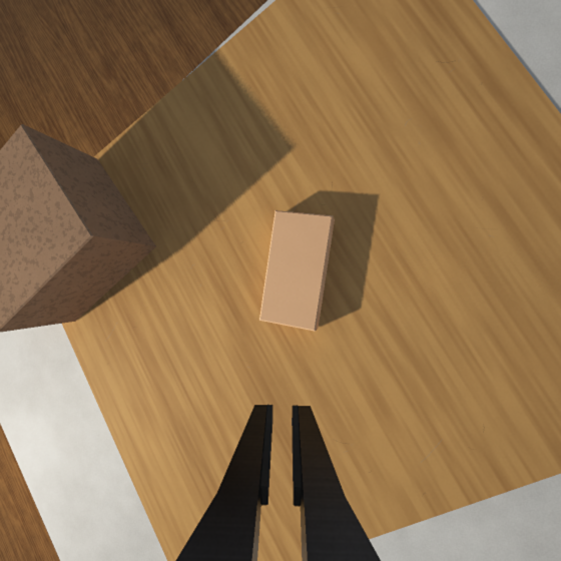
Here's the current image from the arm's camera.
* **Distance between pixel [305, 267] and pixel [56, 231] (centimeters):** 14.5 cm
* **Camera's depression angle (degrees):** 75 deg
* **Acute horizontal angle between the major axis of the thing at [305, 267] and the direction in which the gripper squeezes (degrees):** 82 deg
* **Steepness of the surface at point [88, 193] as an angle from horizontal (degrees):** 90 deg
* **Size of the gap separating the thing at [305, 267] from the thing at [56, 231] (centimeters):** 9.0 cm
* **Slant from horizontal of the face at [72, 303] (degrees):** 90 deg
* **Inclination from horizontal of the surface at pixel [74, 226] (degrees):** 0 deg
